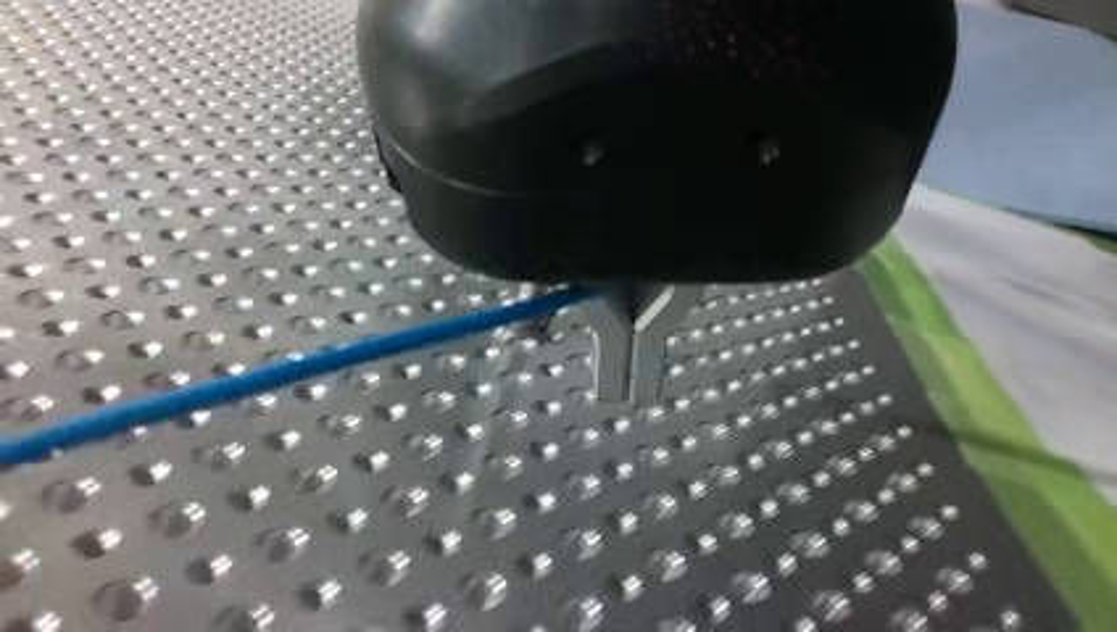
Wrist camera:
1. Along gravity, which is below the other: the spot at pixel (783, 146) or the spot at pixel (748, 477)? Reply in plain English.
It's the spot at pixel (748, 477).
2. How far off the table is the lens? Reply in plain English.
It's 12.1 cm up.
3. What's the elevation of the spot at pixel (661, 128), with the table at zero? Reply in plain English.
It's 10.4 cm up.
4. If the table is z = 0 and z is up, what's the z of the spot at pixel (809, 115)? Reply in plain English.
It's 10.9 cm up.
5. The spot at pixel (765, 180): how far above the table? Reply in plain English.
It's 10.2 cm up.
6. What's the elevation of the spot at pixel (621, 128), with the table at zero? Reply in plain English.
It's 10.3 cm up.
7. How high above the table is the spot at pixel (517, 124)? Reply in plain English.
Its height is 10.1 cm.
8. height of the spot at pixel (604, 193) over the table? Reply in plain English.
Its height is 9.6 cm.
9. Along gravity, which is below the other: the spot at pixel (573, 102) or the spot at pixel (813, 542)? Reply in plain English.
The spot at pixel (813, 542) is lower.
